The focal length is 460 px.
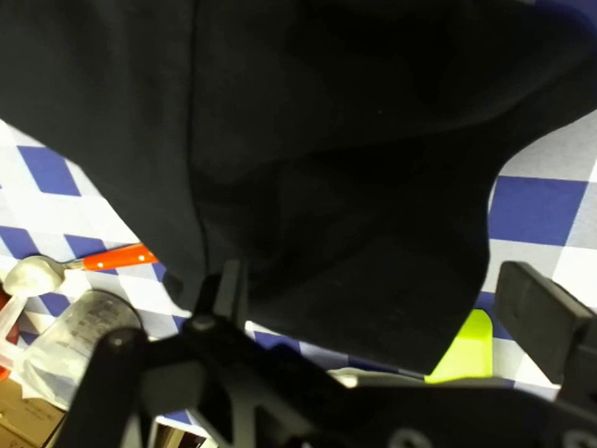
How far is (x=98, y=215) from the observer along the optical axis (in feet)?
1.149

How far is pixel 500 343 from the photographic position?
0.317 metres

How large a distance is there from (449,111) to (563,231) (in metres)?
0.112

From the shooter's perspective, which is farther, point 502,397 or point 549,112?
point 549,112

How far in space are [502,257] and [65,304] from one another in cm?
40.7

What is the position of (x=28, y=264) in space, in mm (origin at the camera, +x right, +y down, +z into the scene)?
(-244, 36, 406)

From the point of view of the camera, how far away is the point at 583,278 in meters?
0.263

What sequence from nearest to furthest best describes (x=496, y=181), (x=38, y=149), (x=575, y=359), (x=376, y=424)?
(x=376, y=424) → (x=575, y=359) → (x=496, y=181) → (x=38, y=149)

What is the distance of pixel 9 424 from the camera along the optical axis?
1.319m

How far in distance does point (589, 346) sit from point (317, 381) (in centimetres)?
6.5

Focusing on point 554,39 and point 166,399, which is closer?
point 166,399

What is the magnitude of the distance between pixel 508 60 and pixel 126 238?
29.0 centimetres

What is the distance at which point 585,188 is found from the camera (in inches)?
9.02

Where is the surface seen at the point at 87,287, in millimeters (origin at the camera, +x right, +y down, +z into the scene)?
(-199, 59, 423)

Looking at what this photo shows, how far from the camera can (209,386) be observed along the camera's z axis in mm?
115

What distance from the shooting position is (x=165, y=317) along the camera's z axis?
418mm

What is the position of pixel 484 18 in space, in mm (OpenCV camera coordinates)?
(75, -83, 188)

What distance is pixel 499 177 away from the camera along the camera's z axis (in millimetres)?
238

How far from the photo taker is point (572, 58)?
18.5 centimetres

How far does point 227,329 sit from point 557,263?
0.221 meters

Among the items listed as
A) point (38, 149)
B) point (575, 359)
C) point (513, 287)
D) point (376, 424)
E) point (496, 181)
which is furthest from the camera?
point (38, 149)

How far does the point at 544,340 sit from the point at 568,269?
5.91 inches

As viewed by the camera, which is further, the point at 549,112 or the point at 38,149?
the point at 38,149
